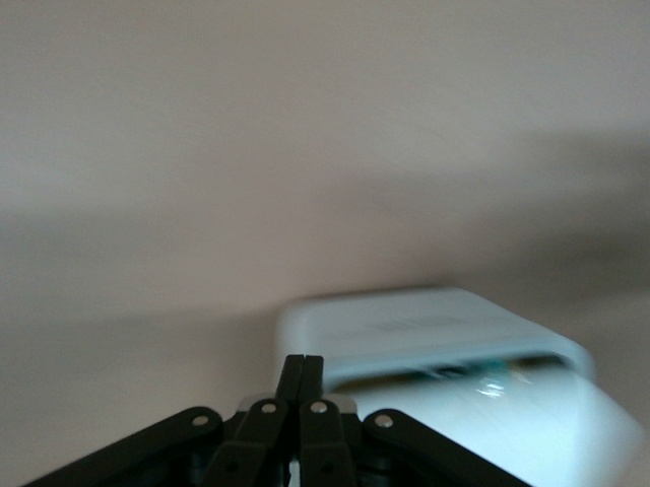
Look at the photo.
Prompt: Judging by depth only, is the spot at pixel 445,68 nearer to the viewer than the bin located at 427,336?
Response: no

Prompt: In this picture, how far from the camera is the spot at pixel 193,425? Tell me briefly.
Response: 10.8 centimetres or so.

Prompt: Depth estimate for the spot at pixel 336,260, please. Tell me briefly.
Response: 28.5 centimetres from the camera.

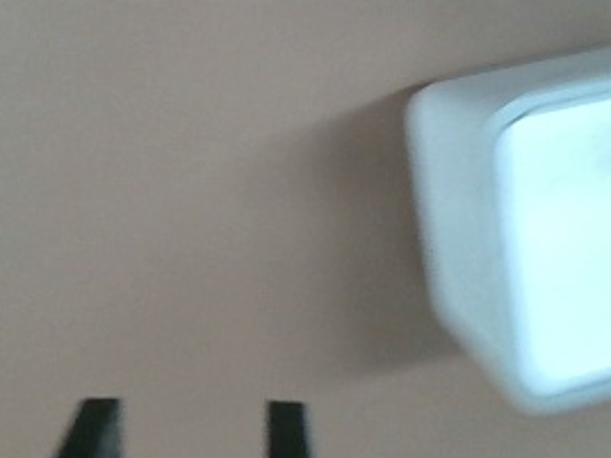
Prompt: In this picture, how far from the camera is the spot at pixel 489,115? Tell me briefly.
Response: 38.2 centimetres or so.

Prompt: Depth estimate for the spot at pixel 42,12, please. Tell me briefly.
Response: 43.6 centimetres from the camera.

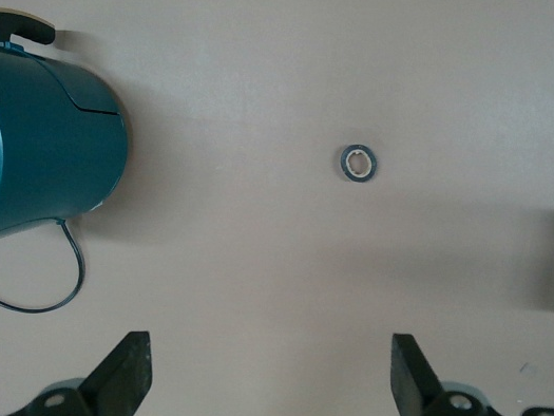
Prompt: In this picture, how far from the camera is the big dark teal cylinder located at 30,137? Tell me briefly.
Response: 41.7 centimetres or so.

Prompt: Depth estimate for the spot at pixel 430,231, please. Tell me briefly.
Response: 60.3 centimetres from the camera.

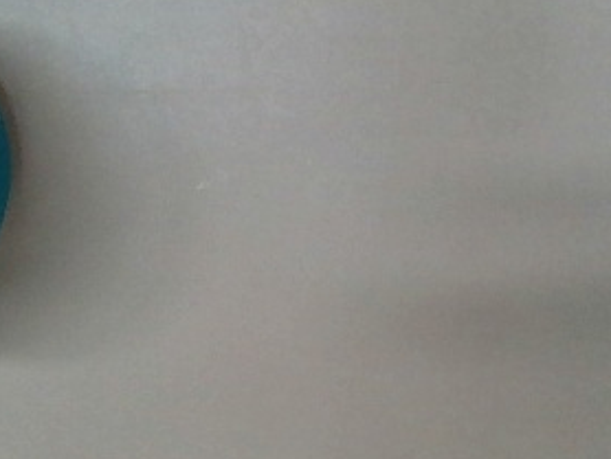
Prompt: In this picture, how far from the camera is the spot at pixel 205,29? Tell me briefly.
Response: 60.3 centimetres or so.

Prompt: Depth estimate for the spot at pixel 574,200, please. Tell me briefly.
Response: 60.7 centimetres from the camera.

